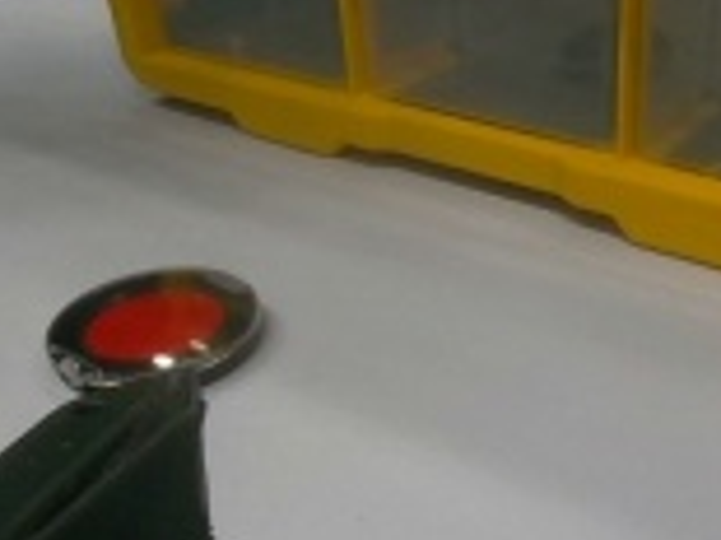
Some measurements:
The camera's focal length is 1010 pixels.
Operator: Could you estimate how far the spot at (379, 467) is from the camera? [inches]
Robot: 10.0 inches.
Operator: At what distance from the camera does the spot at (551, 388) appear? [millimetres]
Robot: 272 millimetres.
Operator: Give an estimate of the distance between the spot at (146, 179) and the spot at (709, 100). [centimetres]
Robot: 22.6 centimetres.
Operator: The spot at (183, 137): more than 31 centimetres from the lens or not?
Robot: Yep.
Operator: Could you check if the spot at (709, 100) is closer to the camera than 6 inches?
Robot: Nope.
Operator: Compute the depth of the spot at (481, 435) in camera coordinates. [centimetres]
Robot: 25.9 centimetres.
